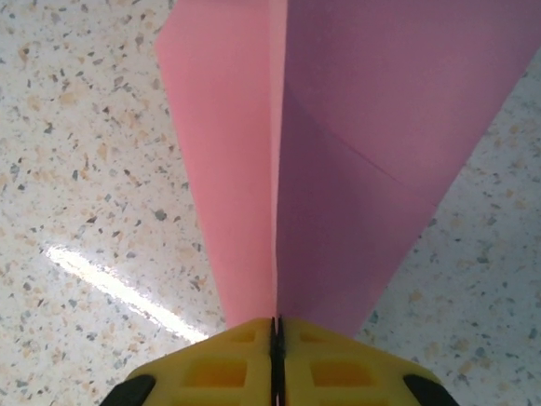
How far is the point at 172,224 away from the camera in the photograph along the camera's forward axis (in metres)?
0.115

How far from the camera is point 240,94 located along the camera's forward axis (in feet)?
0.362

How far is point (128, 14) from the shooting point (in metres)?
0.112

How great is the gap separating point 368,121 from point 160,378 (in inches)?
3.36

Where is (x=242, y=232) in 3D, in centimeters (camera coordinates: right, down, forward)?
(-0.9, 0.9, 11.2)

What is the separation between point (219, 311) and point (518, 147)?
0.334ft

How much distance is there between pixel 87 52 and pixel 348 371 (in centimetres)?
11.7

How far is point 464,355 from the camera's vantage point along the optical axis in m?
0.109

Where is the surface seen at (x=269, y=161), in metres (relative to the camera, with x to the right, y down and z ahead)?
(0.000, -0.012, 0.110)

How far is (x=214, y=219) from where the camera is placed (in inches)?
4.45

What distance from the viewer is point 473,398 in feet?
0.357

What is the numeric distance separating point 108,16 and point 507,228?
0.137m

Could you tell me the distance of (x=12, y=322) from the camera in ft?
0.397

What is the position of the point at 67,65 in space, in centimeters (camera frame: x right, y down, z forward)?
(-6.5, -4.4, 11.5)

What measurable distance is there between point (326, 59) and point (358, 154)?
0.098 ft

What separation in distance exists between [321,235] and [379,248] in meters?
0.018

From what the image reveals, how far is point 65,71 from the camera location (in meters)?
0.115

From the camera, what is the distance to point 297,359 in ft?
0.224
